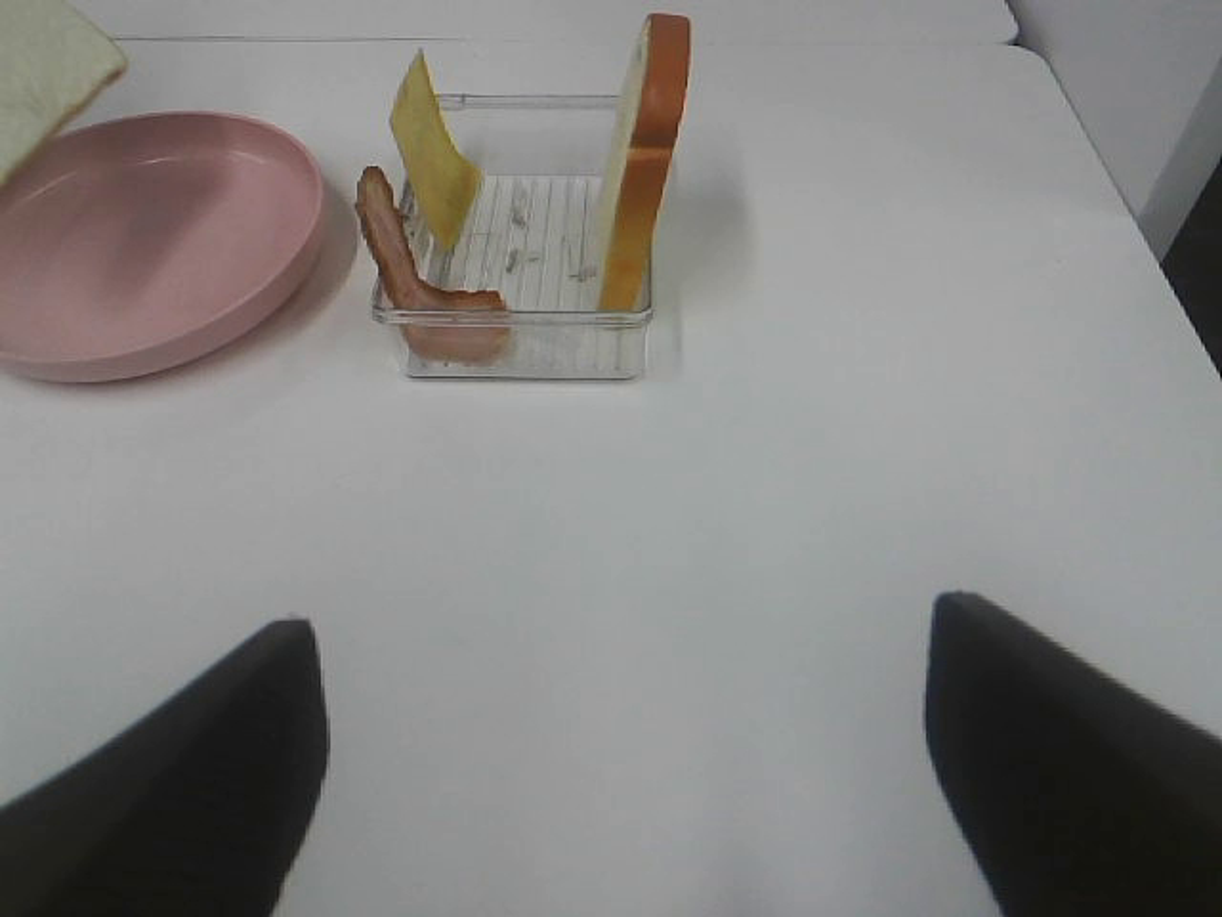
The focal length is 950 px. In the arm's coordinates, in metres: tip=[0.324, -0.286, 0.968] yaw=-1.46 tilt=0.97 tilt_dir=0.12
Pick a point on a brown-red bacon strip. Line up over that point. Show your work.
Brown-red bacon strip: pixel (411, 277)
Going straight down, the gripper lands: below the image
Offset right in the image ≈ -0.091 m
Offset up in the image ≈ 0.278 m
Image right, in the arm's axes = (cos(yaw), sin(yaw)) = (cos(-1.46), sin(-1.46)) = (0.111, -0.994)
Image up, in the arm's axes = (-sin(yaw), cos(yaw)) = (0.994, 0.111)
Move = offset right · image right + offset up · image up = -0.091 · (0.111, -0.994) + 0.278 · (0.994, 0.111) = (0.266, 0.121) m
Goal = tip + move = (0.324, -0.286) + (0.266, 0.121) = (0.590, -0.165) m
Length of the move = √(0.266² + 0.121²) = 0.292 m
Already lined up (within 0.02 m)? 0.292 ≥ 0.02, so no
